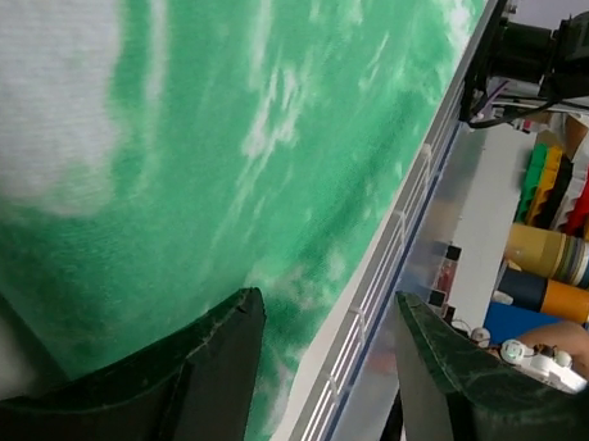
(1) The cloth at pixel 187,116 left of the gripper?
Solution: Yes.
